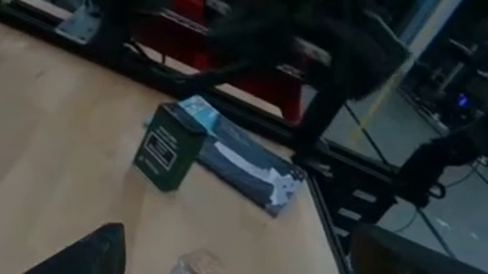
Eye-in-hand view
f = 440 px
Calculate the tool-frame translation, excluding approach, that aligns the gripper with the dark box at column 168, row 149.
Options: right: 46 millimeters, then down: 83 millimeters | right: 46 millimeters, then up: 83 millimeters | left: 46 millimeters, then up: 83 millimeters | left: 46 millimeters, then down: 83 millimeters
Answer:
left: 46 millimeters, then down: 83 millimeters
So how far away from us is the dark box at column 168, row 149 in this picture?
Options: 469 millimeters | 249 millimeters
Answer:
469 millimeters
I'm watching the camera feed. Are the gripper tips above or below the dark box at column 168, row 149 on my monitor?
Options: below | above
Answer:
below
